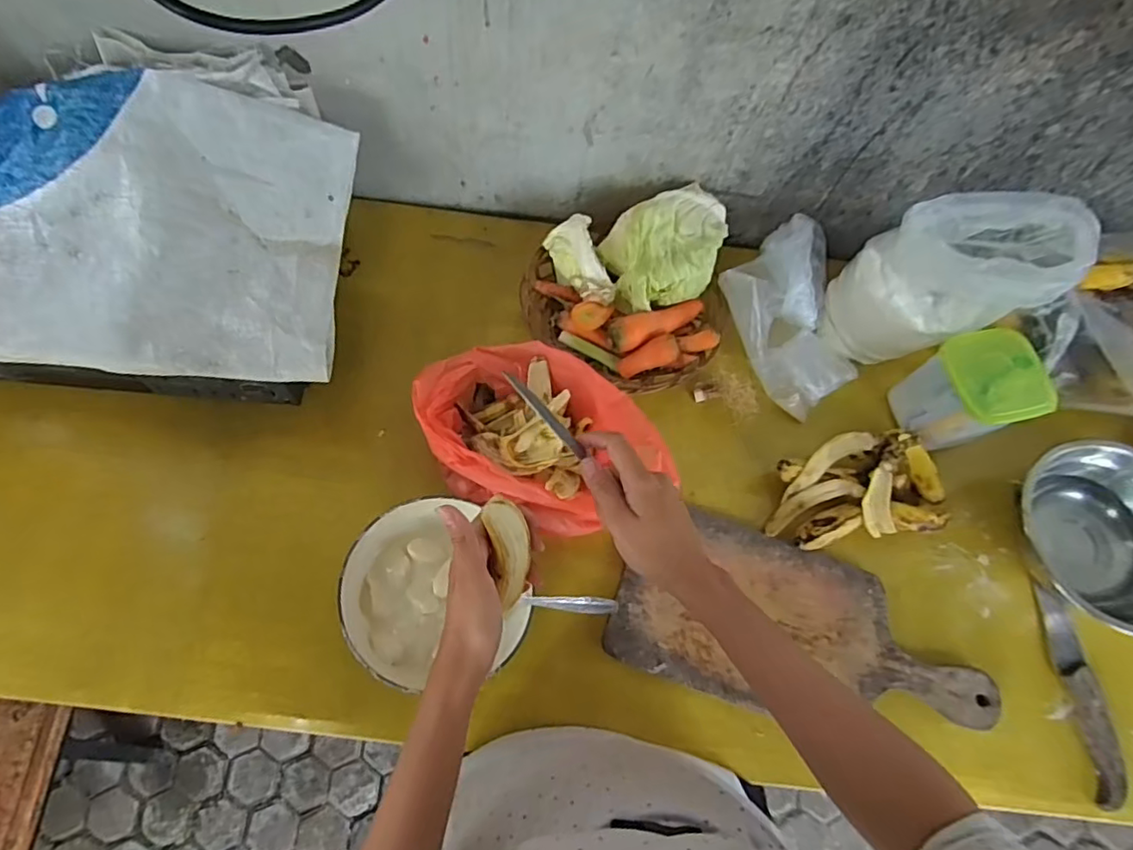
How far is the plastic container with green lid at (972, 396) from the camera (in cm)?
63.3
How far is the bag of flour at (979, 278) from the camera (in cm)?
60.6
